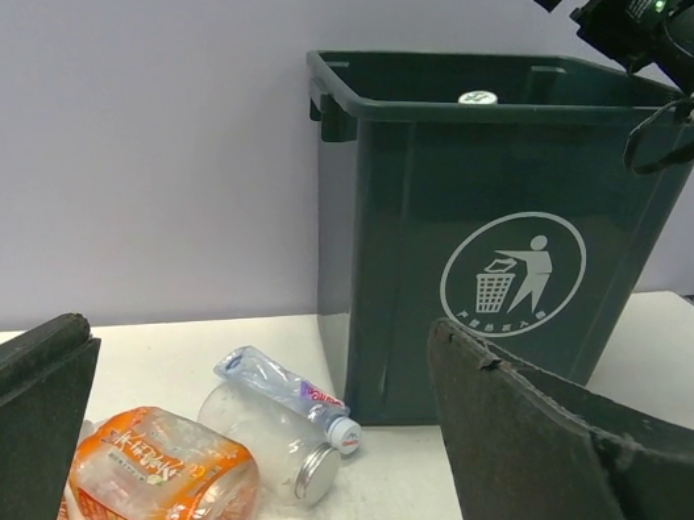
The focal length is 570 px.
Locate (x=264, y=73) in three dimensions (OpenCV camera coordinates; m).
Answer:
(-0.094, -0.208, 0.629)

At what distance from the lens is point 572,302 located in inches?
21.55

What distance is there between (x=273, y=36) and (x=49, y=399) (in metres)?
0.57

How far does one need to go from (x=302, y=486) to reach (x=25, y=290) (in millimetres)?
438

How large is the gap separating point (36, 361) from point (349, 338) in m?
0.45

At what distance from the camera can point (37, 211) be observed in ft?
2.06

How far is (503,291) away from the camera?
1.721 ft

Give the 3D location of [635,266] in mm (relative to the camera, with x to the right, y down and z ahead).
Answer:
(257, 6, 546)

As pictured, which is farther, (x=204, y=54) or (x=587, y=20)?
(x=204, y=54)

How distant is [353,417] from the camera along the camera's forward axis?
59.3cm

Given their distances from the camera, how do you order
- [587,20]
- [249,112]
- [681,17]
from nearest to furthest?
[681,17] → [587,20] → [249,112]

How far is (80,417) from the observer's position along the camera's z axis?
13.3cm

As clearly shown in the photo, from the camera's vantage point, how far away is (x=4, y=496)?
0.311ft

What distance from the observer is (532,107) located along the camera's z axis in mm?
432

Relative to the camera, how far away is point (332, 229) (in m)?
0.59

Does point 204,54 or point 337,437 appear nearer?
point 337,437

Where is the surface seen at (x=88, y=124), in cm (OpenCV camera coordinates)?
(-28.6, -15.0, 60.1)

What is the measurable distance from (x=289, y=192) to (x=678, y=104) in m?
0.41

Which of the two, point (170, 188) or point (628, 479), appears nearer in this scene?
point (628, 479)

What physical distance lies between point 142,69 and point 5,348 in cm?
55.6

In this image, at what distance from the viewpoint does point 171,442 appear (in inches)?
18.57

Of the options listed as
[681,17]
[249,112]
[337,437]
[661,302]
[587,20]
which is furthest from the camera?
[661,302]

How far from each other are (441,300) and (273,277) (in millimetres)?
294
